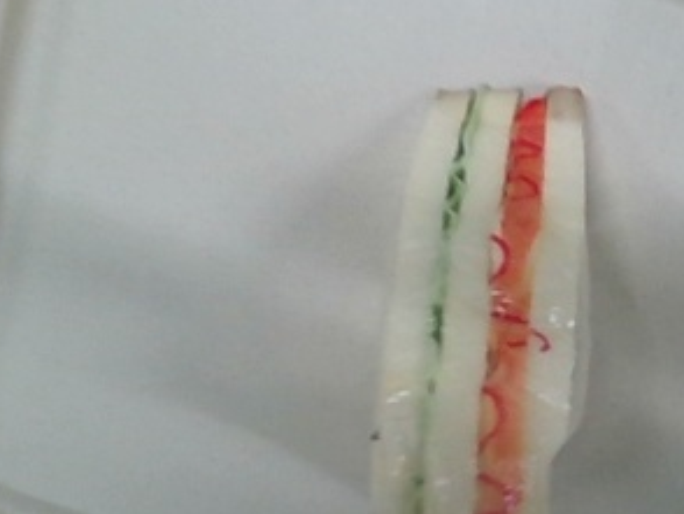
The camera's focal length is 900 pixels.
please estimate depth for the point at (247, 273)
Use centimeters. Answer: ~31.2 cm
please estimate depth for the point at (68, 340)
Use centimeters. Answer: ~33.3 cm
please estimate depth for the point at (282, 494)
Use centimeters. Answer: ~32.9 cm
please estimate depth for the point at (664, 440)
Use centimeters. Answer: ~29.3 cm
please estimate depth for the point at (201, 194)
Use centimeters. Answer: ~30.8 cm
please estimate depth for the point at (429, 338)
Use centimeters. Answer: ~23.2 cm
